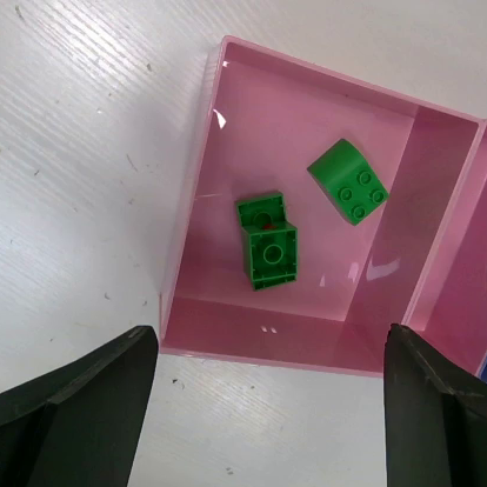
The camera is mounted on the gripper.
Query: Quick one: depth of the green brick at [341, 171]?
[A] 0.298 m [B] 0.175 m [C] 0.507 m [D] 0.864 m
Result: [A]
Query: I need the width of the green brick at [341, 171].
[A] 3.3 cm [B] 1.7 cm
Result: [A]
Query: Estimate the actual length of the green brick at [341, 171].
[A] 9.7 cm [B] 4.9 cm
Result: [B]
